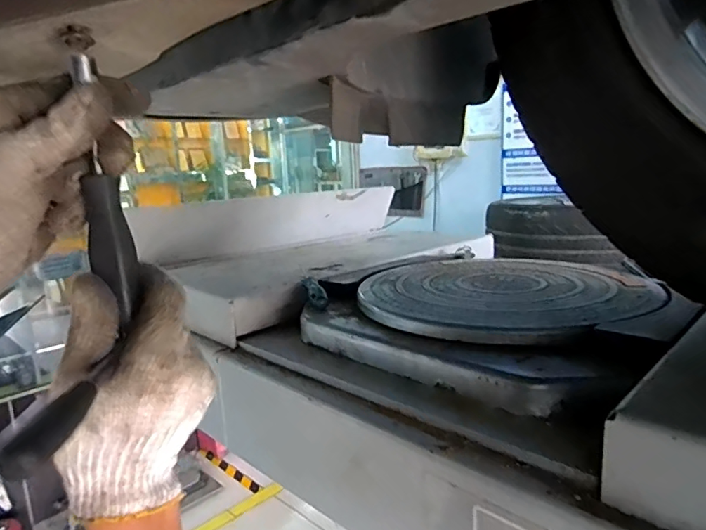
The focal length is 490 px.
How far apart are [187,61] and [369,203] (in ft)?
2.529

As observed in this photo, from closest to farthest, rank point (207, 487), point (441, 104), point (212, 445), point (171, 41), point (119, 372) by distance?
point (119, 372) < point (171, 41) < point (441, 104) < point (207, 487) < point (212, 445)

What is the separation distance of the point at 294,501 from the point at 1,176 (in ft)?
7.374

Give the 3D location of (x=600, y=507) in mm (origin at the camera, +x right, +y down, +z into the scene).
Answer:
(144, 141, 288)

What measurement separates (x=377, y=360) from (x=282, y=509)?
1981mm

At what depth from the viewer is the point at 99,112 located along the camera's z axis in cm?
27.8

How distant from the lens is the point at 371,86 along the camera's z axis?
0.383 metres

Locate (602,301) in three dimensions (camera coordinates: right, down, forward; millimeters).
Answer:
(244, 35, 485)

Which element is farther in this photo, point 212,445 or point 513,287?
point 212,445

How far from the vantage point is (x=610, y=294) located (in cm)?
50.9

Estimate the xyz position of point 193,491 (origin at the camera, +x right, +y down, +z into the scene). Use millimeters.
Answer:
(-738, 1050, 2297)

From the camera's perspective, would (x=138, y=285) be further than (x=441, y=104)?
No

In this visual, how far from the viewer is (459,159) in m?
2.710

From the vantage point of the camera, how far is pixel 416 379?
442mm

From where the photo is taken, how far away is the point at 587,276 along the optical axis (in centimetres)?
58.9

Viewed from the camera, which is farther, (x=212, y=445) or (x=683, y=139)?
(x=212, y=445)

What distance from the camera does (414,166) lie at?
291.0 centimetres

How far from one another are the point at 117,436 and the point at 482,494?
23.3 centimetres

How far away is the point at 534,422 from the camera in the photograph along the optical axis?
36.6cm

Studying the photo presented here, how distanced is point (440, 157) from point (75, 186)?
263.6 cm

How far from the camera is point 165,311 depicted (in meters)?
0.296

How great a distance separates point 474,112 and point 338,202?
199.2 cm

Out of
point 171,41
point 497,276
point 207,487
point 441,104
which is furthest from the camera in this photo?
point 207,487
